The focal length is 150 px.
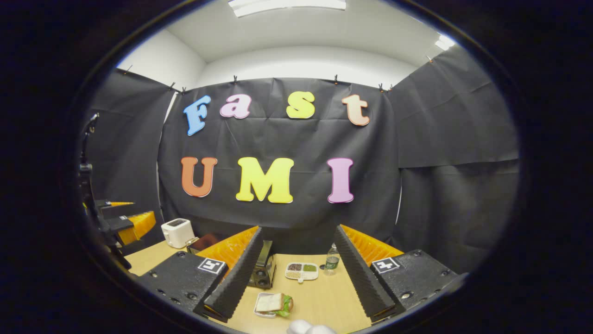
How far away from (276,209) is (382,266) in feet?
2.695

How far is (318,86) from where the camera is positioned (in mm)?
928

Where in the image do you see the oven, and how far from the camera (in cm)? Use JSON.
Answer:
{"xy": [262, 269], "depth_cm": 39.8}

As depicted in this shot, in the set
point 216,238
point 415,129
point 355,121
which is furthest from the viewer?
point 355,121

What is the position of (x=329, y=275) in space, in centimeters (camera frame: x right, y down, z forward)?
(15.2, 56.7, 51.4)

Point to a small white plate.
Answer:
(266, 315)

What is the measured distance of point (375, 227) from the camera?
2.662 feet

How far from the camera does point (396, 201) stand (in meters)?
0.812

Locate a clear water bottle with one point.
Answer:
(330, 262)

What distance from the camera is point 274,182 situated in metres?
0.850

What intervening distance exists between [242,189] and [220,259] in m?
0.816

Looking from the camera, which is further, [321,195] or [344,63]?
[344,63]

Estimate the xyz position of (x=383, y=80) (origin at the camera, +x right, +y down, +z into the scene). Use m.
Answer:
(0.807, -0.936, 0.962)

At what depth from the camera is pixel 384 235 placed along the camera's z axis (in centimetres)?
80.0

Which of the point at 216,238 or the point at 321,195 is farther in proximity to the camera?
the point at 321,195

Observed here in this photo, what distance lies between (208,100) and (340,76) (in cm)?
108.1

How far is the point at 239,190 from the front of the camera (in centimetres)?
83.4

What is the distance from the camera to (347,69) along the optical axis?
98.9 centimetres

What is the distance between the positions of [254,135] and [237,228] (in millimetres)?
659

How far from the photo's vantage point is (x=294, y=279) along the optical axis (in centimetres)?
49.1
